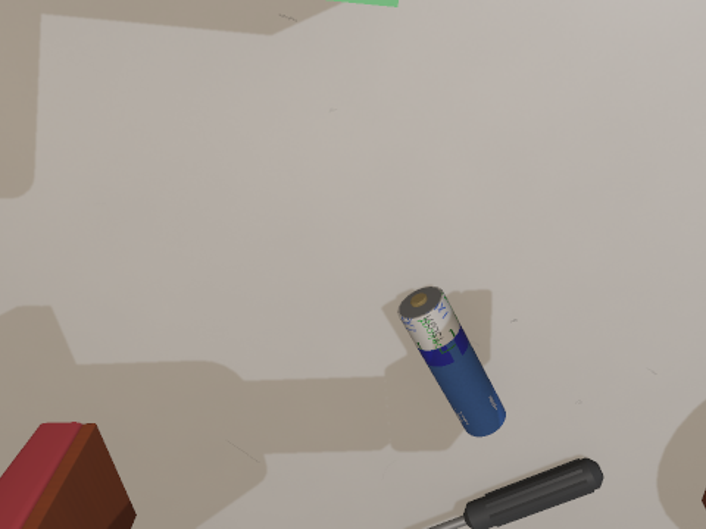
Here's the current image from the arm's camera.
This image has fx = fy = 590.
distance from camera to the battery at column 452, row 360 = 164 millimetres
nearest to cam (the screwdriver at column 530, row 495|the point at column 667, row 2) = The point at column 667, row 2
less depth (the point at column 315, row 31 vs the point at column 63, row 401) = The point at column 315, row 31
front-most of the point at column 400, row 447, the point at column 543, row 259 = The point at column 543, row 259
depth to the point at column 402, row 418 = 195 millimetres
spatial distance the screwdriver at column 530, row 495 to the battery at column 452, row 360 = 71 millimetres
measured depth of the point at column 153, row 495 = 221 millimetres
